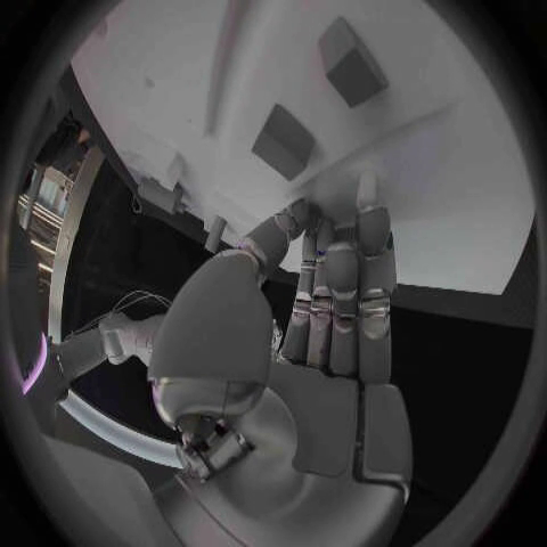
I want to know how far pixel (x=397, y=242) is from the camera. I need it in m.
Around 0.103 m.

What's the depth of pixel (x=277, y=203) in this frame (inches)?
5.0 in from the camera.

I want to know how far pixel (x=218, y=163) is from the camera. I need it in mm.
Approximately 109 mm.

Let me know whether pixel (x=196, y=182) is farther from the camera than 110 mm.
Yep.

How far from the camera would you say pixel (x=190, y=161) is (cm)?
Roughly 11.6 cm.

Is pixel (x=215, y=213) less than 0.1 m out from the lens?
Nope.

